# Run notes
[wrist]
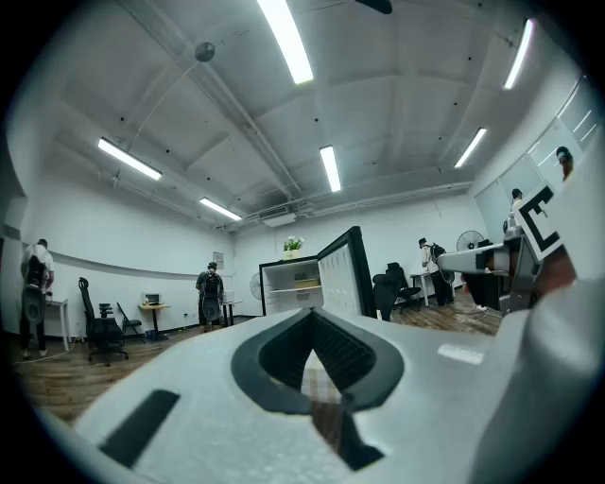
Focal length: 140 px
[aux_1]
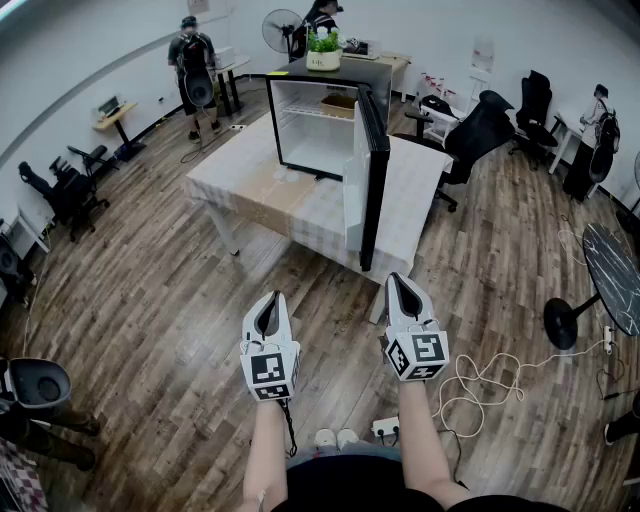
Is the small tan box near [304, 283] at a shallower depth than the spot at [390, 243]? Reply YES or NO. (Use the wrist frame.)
YES

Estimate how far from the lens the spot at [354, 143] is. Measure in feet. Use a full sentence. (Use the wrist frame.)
In camera coordinates, the spot at [354, 143] has a depth of 8.5 ft.

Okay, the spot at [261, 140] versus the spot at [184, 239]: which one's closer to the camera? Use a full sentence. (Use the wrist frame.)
Checking the spot at [261, 140] against the spot at [184, 239], the one with less depth is the spot at [261, 140].

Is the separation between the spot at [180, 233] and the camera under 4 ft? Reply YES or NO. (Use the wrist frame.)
NO

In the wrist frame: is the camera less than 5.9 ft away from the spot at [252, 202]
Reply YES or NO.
NO

